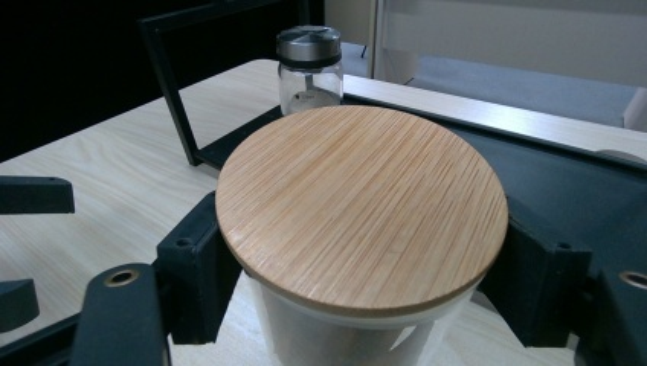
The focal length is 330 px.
Q: How far off is the spot at pixel <490, 60> from whoever took this picture?
A: around 1.46 m
Q: What is the true 3D distance from the spot at pixel <490, 60> to the wood-lidded jar seen at <362, 205>?
A: around 1.67 m
Q: Which is more close to camera, the spot at pixel <537, 80> or the wood-lidded jar seen at <362, 205>?
A: the wood-lidded jar seen at <362, 205>
Q: Tell me whether the spot at pixel <496, 202> is closer to the camera than the spot at pixel <345, 26>.
A: yes
Q: So how far away from us is the spot at pixel <437, 249> in this picture?
A: around 0.06 m
Q: Distance from camera: which is greater, the spot at pixel <287, 112> or the spot at pixel <568, 253>?
A: the spot at pixel <287, 112>
Q: The spot at pixel <345, 26> is how far from the spot at pixel <537, 80>?
A: around 1.36 m
